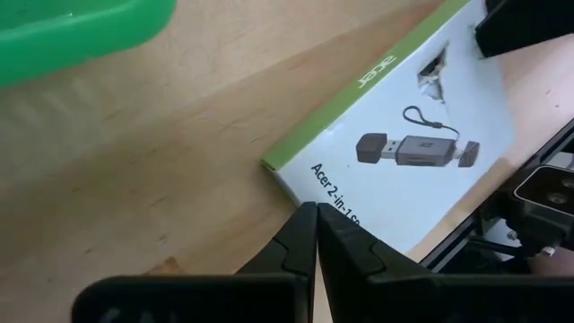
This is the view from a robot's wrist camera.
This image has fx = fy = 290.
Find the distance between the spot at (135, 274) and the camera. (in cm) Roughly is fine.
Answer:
Around 12 cm.
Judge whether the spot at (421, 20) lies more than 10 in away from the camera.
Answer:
no
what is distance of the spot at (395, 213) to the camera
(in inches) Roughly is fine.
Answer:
It's about 7 in away.
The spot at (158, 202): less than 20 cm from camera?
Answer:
yes
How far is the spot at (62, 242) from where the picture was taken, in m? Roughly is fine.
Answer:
0.11 m.
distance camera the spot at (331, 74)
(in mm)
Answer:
The spot at (331, 74) sits about 146 mm away.
